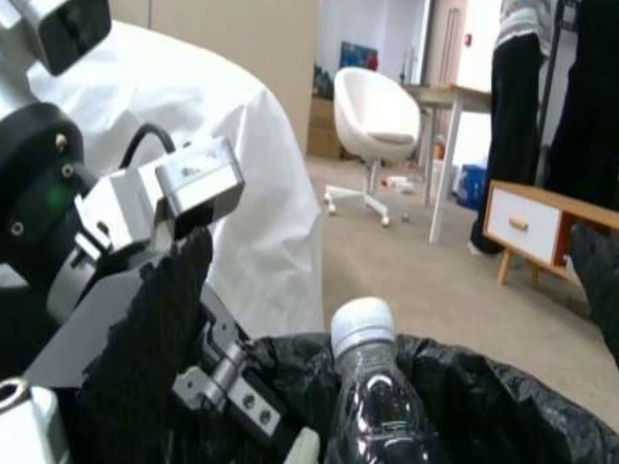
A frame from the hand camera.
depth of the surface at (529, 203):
1.87 m
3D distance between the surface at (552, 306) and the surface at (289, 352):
1.94 m
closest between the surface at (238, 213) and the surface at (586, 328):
The surface at (238, 213)
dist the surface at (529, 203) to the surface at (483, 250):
0.55 m
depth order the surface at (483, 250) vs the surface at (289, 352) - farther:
The surface at (483, 250)
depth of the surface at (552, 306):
1.84 m
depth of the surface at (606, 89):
2.12 m
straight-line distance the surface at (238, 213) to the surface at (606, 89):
2.34 m
